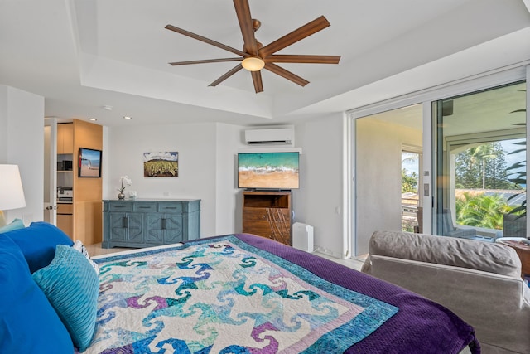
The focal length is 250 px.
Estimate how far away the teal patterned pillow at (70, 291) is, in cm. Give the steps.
Edges: (41, 267), (89, 345)
Physical size ≈ 32.3 cm
Size in the image = √((89 - 41)² + (345 - 267)²) = 92 px
Distance from the camera = focal length · physical size / size in the image = 250 · 32.3 / 92 = 87.8 cm
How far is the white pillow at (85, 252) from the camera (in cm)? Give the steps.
Edges: (74, 241), (99, 269)
Physical size ≈ 21.7 cm
Size in the image = √((99 - 74)² + (269 - 241)²) = 38 px
Distance from the camera = focal length · physical size / size in the image = 250 · 21.7 / 38 = 142.8 cm
